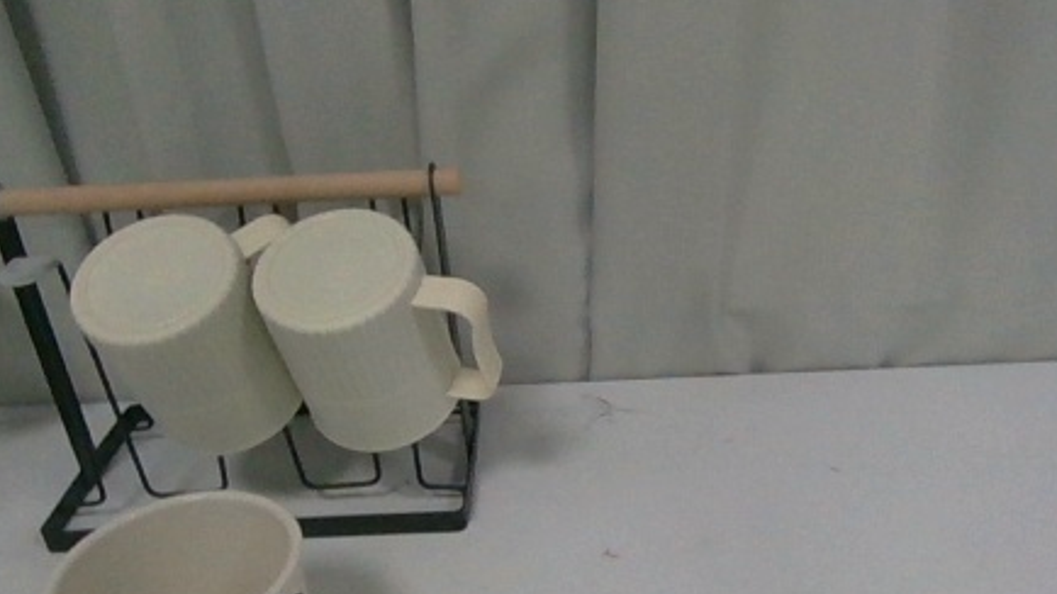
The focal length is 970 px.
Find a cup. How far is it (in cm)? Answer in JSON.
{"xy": [349, 305], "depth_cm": 41.6}
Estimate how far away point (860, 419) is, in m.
0.595
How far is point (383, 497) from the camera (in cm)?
53.0
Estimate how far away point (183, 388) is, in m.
0.437
